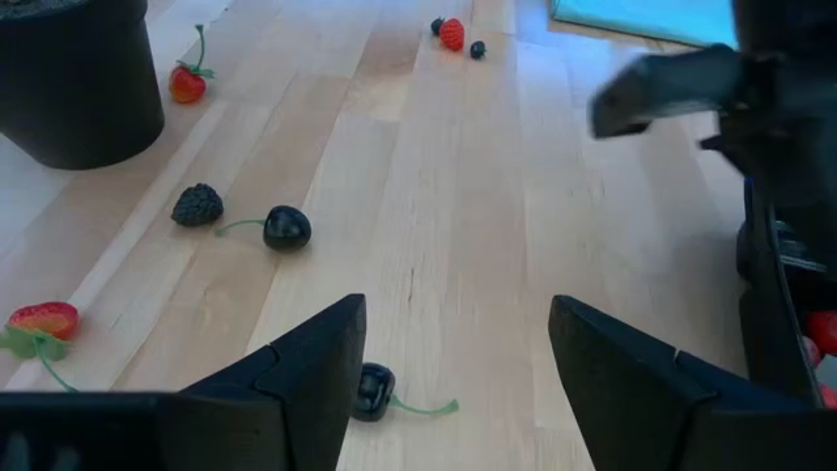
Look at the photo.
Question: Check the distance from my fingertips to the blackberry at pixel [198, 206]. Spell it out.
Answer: nineteen centimetres

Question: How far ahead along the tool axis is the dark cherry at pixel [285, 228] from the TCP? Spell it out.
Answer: twelve centimetres

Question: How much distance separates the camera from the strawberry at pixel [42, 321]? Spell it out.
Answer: eighteen centimetres

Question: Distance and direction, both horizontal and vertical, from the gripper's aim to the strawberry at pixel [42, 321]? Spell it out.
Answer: left: eighteen centimetres and down: four centimetres

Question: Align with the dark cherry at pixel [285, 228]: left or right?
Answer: left

